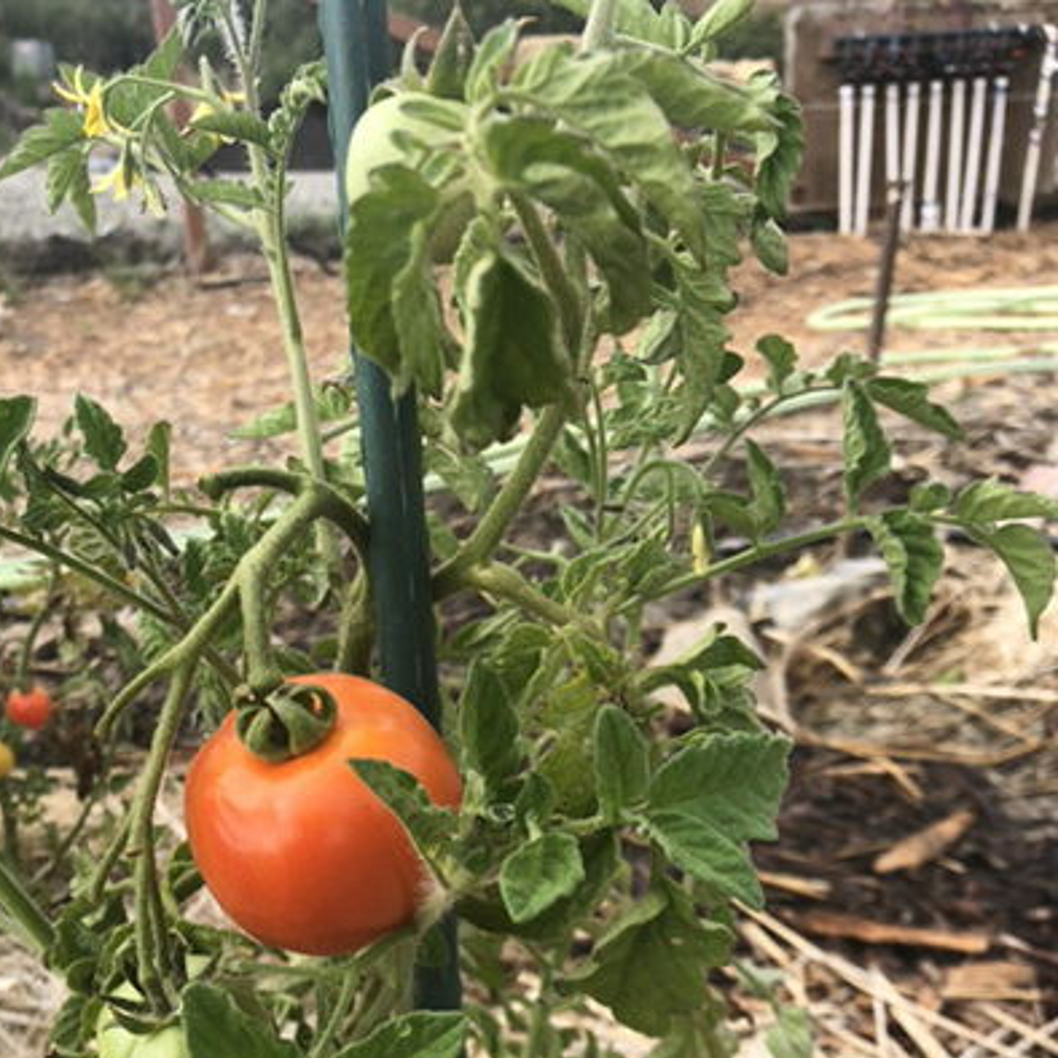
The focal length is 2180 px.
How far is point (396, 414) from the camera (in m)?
0.58
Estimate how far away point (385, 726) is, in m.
0.53
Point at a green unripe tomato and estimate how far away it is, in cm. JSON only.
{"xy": [398, 143], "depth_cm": 46.0}
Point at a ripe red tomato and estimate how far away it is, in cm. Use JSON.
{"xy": [315, 825], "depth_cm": 51.9}
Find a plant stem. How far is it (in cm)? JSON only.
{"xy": [146, 844], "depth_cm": 51.9}
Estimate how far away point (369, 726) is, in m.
0.53
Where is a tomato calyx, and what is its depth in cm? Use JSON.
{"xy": [285, 720], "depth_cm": 52.1}
